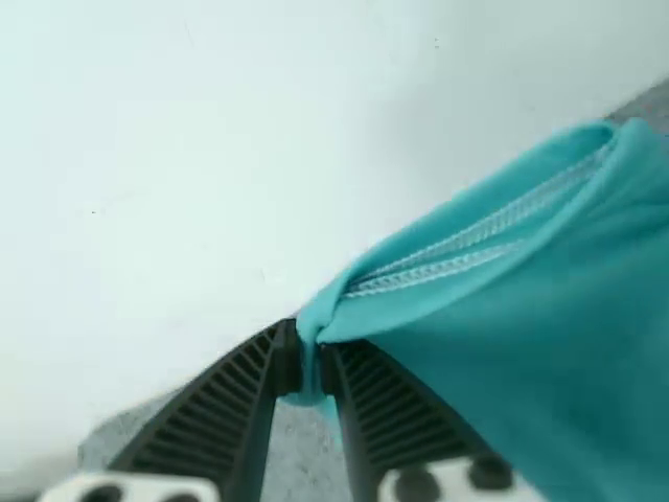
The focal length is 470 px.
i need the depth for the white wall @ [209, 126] 28.9 centimeters from the camera.
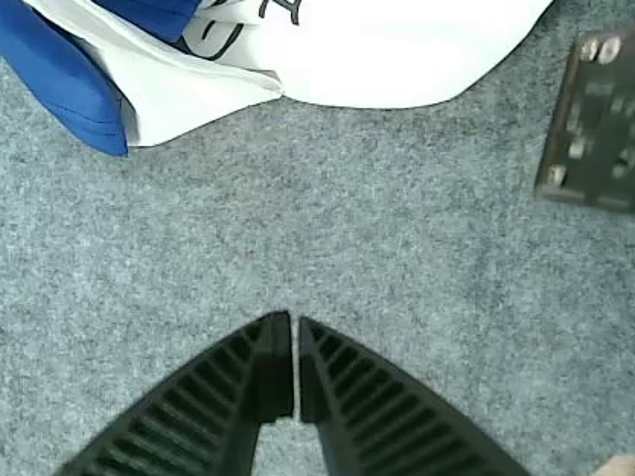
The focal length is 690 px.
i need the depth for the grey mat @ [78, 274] 31.1 centimeters from the camera.
